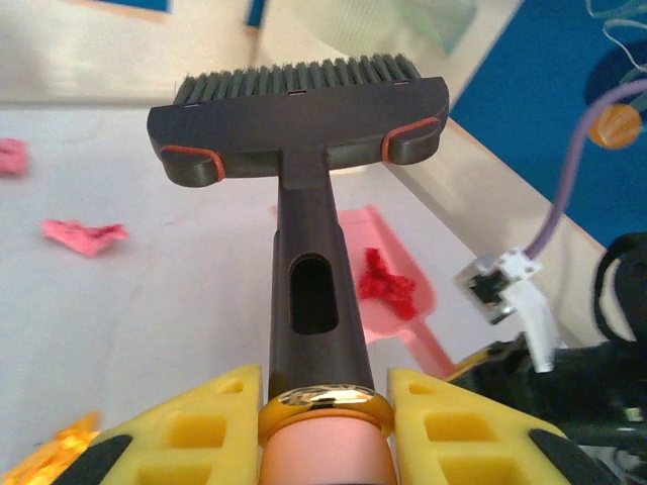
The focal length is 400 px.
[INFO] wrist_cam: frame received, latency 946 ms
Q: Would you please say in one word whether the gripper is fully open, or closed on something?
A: Closed
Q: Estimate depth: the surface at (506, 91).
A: Approx. 641 millimetres
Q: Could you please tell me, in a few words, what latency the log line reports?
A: 946 ms
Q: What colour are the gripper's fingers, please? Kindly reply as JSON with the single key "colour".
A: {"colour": "yellow"}
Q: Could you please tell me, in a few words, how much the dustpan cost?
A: The photo can't show its price.
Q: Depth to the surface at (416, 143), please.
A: Approx. 170 millimetres
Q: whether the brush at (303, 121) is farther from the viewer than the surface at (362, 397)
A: Yes
